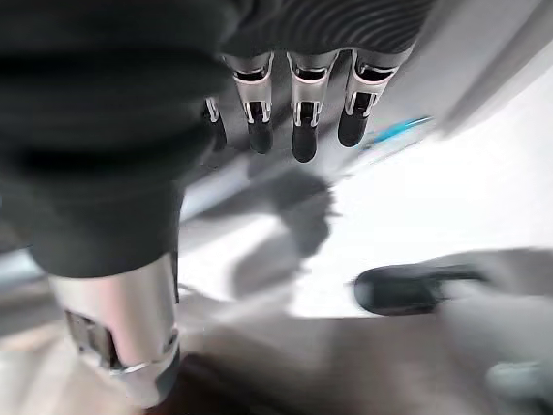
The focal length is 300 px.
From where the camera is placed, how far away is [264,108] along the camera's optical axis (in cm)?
16.8

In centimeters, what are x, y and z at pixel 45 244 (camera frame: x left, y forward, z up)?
(4.6, 6.0, -0.7)

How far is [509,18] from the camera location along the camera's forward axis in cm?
18.2

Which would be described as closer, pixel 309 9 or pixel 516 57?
pixel 309 9

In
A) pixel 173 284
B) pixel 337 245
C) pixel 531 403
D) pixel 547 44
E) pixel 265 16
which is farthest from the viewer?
pixel 337 245

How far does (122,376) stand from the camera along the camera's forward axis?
8.1 cm

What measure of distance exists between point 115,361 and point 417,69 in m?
0.230

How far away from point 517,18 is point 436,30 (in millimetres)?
51

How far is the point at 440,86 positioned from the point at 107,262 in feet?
0.856

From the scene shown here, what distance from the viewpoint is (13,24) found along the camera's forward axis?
3.8 centimetres

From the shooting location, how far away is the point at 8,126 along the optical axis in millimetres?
45

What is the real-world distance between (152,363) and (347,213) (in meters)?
0.528

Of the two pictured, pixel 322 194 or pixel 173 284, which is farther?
pixel 322 194

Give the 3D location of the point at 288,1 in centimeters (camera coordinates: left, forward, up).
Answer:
(-0.2, 6.4, 4.1)

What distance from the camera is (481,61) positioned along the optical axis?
22.0 centimetres

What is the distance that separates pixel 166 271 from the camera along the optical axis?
0.248 ft

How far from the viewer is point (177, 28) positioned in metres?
0.047

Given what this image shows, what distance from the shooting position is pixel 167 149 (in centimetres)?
5.8

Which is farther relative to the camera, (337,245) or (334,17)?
(337,245)

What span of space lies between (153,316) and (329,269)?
1.750 feet

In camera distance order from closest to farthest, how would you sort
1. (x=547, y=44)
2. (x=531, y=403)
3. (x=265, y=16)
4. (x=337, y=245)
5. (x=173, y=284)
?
1. (x=265, y=16)
2. (x=173, y=284)
3. (x=531, y=403)
4. (x=547, y=44)
5. (x=337, y=245)

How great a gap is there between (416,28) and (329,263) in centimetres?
53.2

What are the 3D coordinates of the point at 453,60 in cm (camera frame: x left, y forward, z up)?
(-11.6, 21.1, 9.6)
